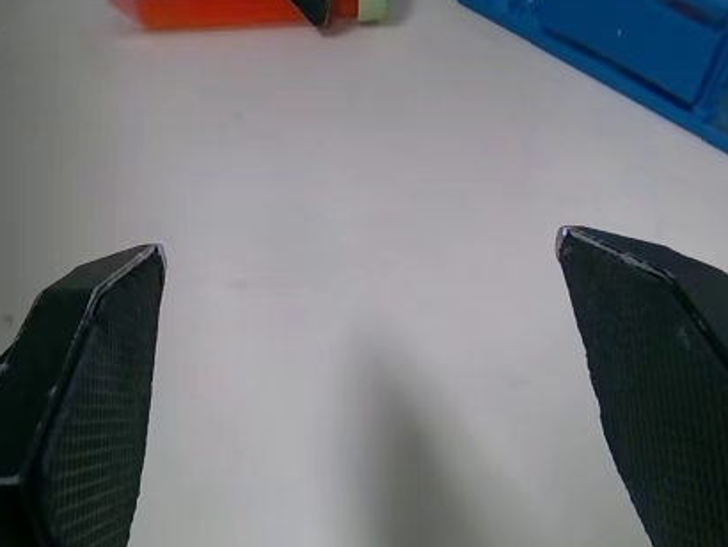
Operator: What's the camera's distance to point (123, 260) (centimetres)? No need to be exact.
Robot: 9 centimetres.
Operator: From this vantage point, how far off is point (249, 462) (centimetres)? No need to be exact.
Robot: 17 centimetres.
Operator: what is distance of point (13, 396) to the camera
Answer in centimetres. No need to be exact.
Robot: 6 centimetres.
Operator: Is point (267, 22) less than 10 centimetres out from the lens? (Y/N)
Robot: N.
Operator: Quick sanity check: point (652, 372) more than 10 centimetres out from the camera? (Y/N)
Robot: N.
